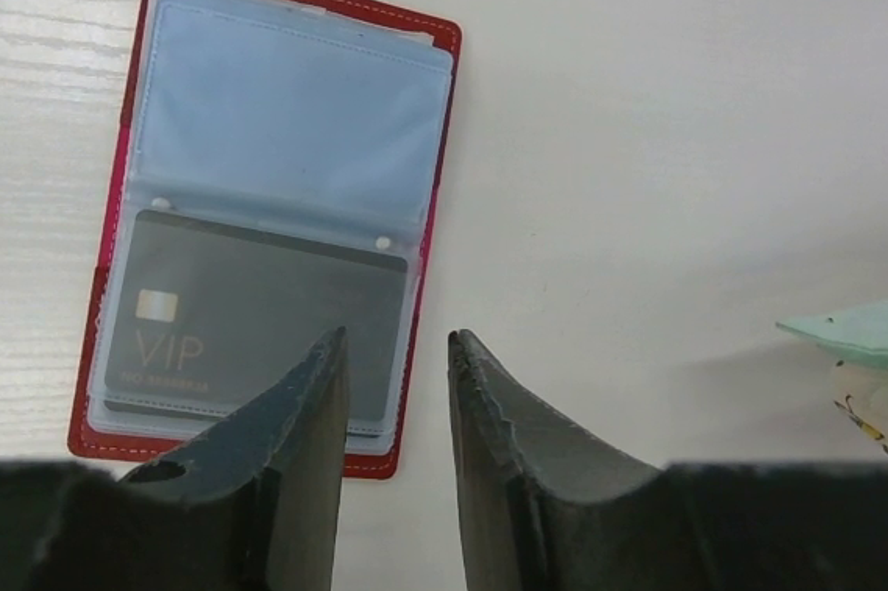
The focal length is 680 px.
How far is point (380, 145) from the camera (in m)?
0.222
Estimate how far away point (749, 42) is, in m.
0.273
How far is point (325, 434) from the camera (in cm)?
10.1
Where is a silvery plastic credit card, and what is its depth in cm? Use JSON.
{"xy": [234, 295], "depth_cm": 20.5}
